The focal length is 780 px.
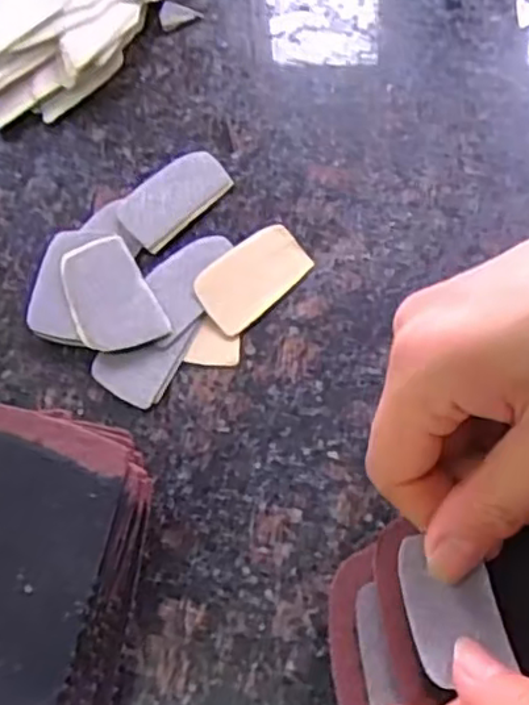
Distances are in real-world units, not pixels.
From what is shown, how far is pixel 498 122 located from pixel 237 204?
12.2 centimetres

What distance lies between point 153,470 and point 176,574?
3.8 centimetres

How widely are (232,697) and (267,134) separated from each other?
0.757ft

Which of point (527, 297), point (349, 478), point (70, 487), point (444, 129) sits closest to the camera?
point (527, 297)

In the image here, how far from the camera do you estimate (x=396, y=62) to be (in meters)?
0.361

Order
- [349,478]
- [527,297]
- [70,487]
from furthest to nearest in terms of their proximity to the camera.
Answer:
1. [349,478]
2. [70,487]
3. [527,297]

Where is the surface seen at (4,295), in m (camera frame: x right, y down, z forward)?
(-0.103, -0.023, 0.322)

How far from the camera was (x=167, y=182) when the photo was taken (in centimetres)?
33.6

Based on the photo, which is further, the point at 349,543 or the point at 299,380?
the point at 299,380

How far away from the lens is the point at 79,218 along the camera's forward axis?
336 mm

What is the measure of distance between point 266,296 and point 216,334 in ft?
0.081

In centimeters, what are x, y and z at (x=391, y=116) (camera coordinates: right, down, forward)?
(5.7, -10.6, 34.8)

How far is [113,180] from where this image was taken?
34.5 cm

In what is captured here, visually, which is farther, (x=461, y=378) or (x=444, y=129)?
(x=444, y=129)

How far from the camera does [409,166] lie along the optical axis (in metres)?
0.334

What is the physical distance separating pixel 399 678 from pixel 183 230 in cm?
19.1

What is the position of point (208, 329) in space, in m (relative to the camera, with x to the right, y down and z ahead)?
(-0.021, -0.009, 0.304)

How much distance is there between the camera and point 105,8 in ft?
1.213

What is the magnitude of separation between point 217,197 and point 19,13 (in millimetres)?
139

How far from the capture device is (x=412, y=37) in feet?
1.213

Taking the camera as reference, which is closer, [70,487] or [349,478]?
[70,487]

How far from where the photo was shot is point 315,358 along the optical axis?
0.971 ft

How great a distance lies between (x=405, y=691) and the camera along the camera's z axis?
0.758 feet
